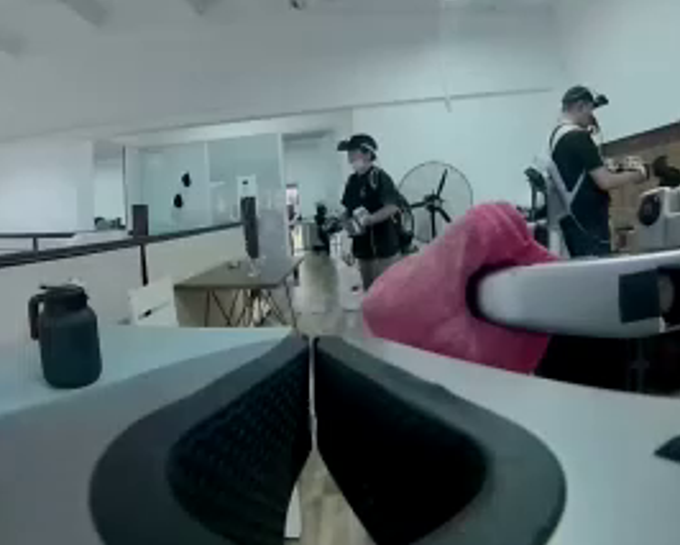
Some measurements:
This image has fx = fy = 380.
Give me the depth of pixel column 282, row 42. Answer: Estimated at 3.76 m.
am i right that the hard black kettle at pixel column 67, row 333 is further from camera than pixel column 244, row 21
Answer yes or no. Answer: no
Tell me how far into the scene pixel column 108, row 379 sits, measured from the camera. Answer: 0.83 m, roughly.
